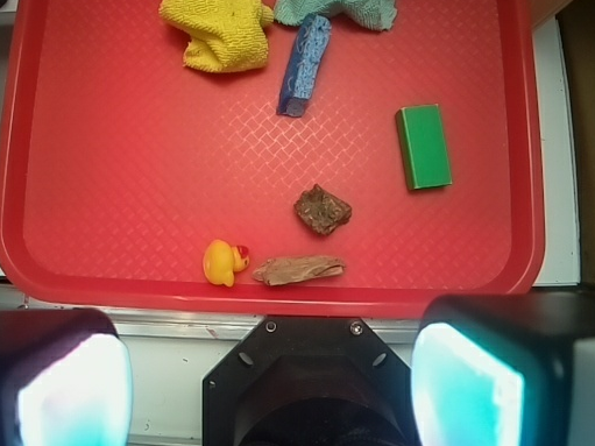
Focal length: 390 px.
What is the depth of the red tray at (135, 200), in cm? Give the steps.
Real size ≈ 40.2 cm
Edges: (3, 110), (537, 127)
Apparent size = √((537 - 3)² + (127 - 110)²) = 534 px
Depth = focal length · real size / apparent size = 390 · 40.2 / 534 = 29.4 cm
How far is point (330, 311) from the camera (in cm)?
26.2
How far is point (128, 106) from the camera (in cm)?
29.4
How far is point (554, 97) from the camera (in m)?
0.29
